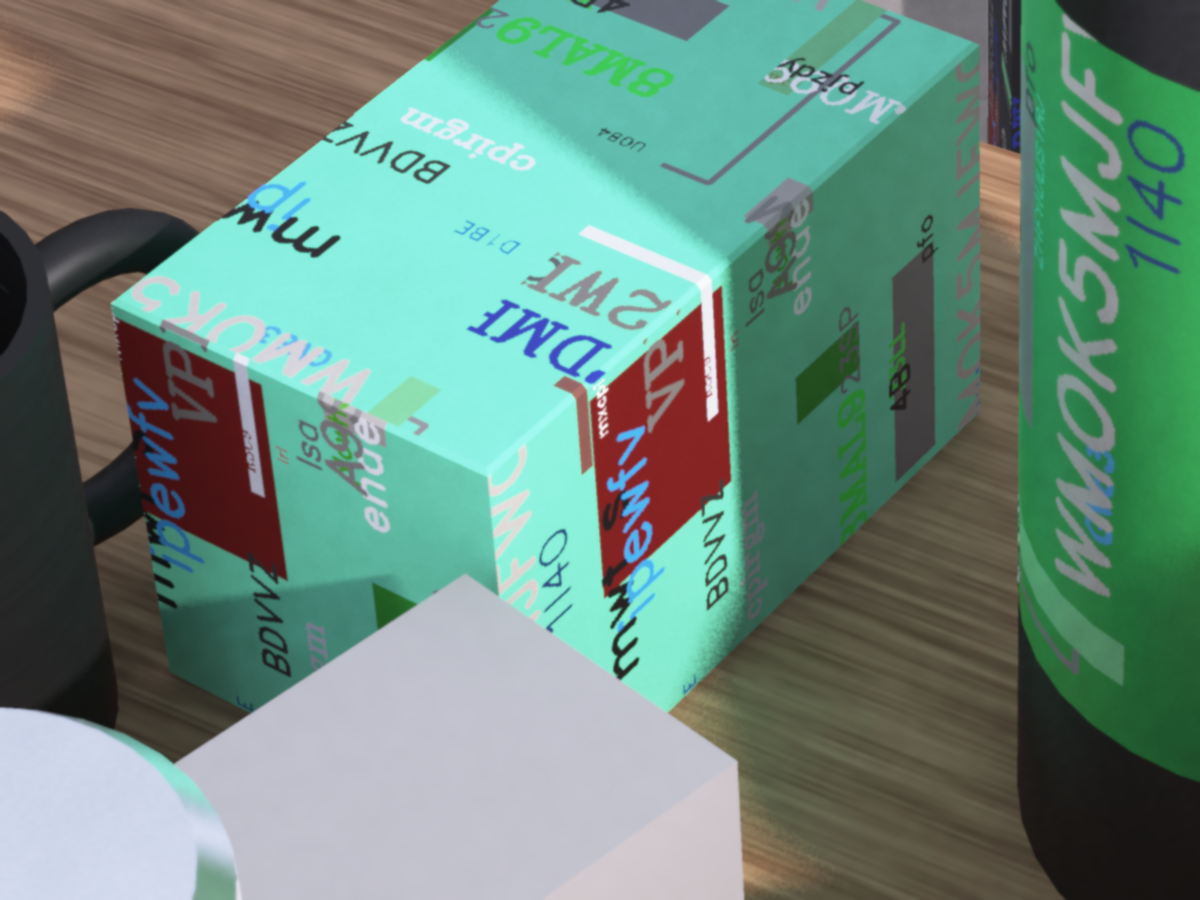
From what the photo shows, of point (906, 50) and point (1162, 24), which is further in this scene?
point (906, 50)

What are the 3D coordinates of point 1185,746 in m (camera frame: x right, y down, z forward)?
(0.080, 0.041, 0.612)

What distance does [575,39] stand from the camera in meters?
0.697

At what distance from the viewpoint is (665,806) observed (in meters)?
0.592

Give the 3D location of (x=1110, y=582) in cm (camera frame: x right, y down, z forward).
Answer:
(6.9, 1.8, 60.5)

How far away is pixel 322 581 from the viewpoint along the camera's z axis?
660mm

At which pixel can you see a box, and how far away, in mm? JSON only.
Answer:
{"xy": [566, 338], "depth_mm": 641}

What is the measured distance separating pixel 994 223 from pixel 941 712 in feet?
0.405

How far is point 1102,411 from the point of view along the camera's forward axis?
0.587m

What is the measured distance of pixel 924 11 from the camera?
2074 mm

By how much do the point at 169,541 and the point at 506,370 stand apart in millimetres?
73

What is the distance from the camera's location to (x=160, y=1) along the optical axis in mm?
845

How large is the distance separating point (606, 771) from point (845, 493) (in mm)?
124

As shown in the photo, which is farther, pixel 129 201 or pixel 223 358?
pixel 129 201

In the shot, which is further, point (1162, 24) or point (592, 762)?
point (592, 762)

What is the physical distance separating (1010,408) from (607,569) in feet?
0.361

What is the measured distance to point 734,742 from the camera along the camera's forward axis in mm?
684

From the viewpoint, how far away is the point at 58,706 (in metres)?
0.671
